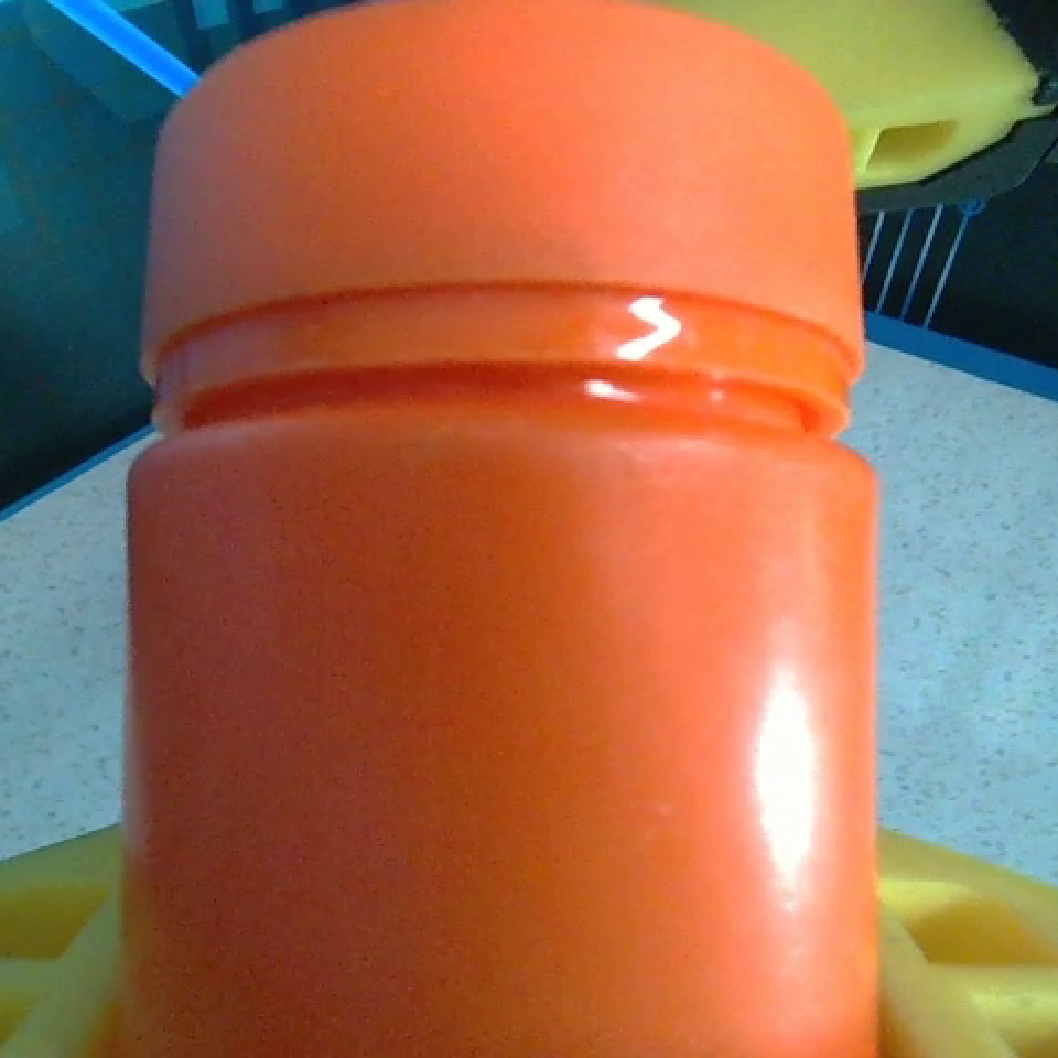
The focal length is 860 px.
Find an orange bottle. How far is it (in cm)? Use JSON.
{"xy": [501, 765], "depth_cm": 4.6}
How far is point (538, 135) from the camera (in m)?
0.047
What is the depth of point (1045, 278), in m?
0.576
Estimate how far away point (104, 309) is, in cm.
54.0
